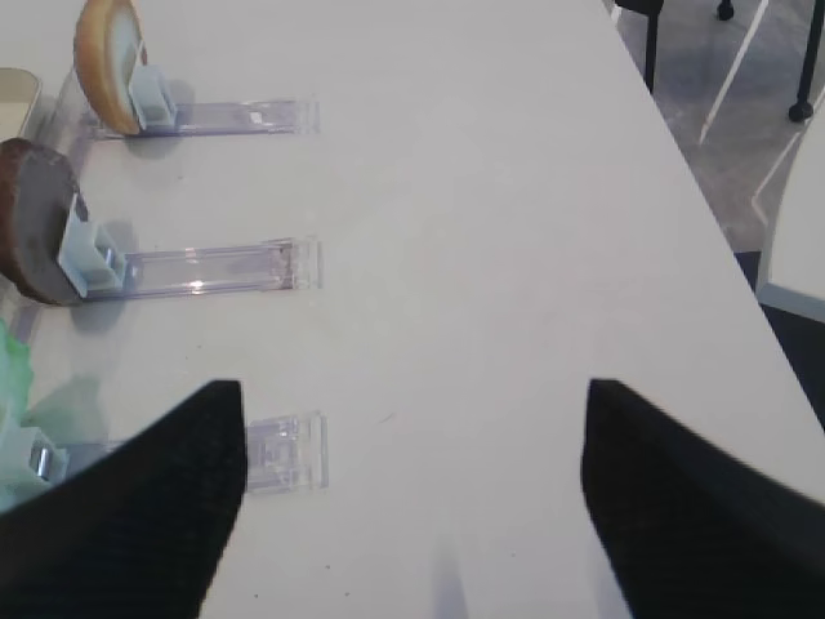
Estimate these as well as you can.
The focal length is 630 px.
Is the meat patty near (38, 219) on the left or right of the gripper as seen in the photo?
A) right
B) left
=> B
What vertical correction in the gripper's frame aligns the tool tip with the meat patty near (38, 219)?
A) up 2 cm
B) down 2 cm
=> B
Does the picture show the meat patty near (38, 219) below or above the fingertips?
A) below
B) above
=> B
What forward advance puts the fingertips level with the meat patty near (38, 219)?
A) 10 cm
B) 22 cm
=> B
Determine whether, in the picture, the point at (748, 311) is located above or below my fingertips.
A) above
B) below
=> A
